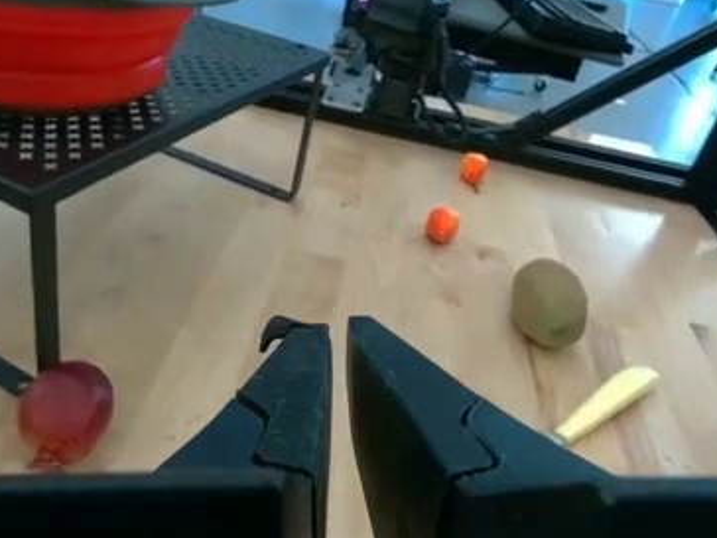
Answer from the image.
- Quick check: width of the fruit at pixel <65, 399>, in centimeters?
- Around 4.5 centimeters.
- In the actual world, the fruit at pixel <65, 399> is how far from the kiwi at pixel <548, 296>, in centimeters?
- Around 32.9 centimeters.
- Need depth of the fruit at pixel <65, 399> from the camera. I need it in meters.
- Around 0.306 meters.
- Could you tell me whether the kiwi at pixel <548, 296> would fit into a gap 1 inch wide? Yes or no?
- No.
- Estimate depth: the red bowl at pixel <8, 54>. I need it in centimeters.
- Around 29.4 centimeters.
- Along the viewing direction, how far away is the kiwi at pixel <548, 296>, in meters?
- Around 0.450 meters.
